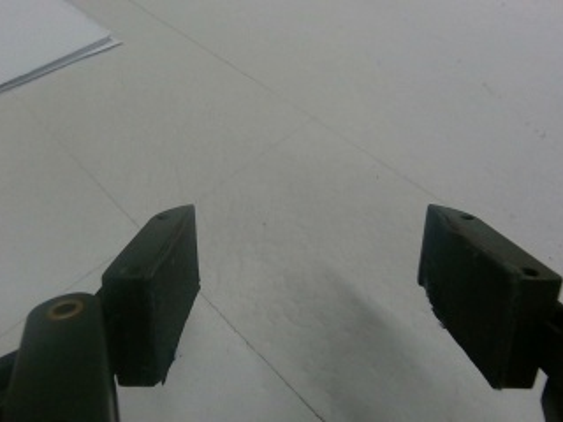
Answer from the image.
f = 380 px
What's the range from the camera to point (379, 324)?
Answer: 124 millimetres
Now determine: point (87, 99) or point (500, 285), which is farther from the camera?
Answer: point (87, 99)
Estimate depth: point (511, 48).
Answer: 224 millimetres
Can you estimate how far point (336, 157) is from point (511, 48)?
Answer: 144 millimetres
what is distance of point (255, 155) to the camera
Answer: 164 millimetres
